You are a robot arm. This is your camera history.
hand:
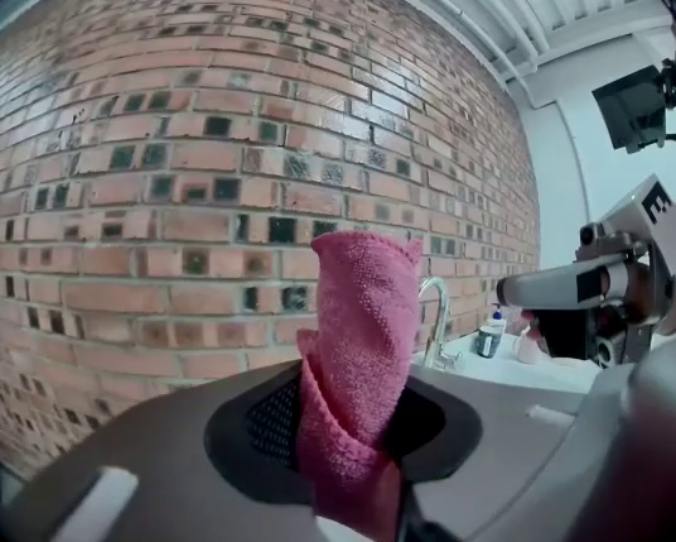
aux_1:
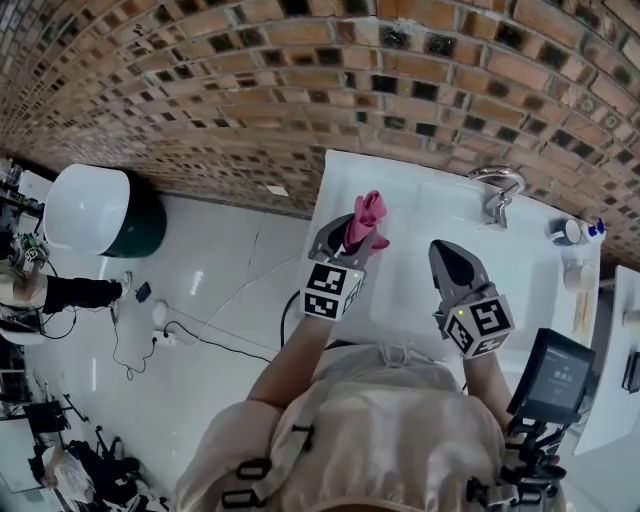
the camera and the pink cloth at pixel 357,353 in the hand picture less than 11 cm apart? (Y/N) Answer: Y.
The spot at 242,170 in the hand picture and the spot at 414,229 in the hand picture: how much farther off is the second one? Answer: 16.1 cm.
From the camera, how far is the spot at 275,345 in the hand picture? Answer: 33.0 cm.
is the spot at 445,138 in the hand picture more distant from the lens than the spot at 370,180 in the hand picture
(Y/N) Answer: Y.
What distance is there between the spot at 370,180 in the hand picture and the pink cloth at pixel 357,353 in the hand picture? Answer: 39.2 cm.
